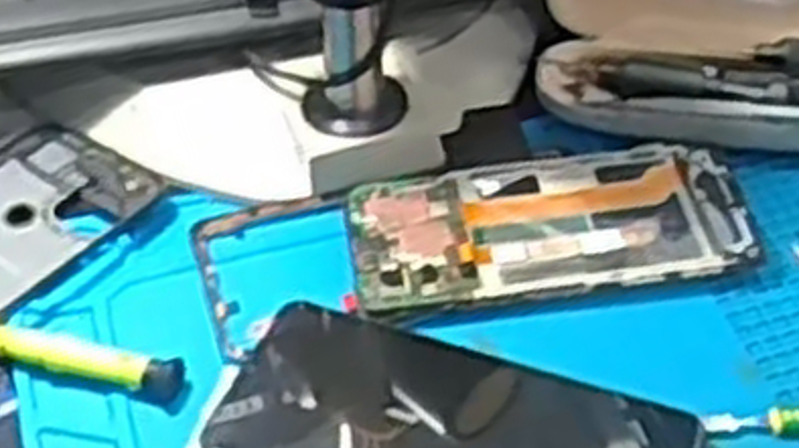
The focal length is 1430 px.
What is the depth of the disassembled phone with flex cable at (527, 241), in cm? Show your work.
Endpoints: (350, 257), (746, 207)
Physical size: about 16.0 cm
Size in the image = sqrt((746 - 350)^2 + (257 - 207)^2) = 399 px
Distance from the camera = focal length * physical size / size in the image = 1430 * 16.0 / 399 = 57.3 cm
